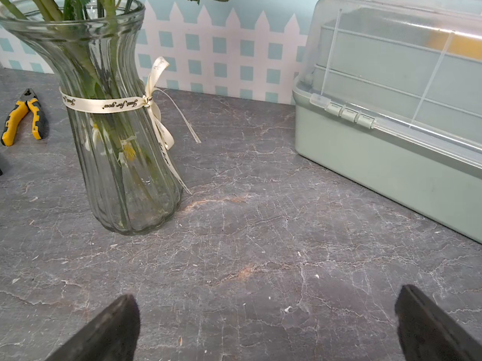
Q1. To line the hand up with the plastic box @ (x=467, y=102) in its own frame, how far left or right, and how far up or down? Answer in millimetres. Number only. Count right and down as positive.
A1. [+204, -26]

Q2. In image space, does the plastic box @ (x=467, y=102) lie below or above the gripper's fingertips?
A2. Above.

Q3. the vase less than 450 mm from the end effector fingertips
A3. Yep.

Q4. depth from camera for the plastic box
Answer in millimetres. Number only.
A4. 260

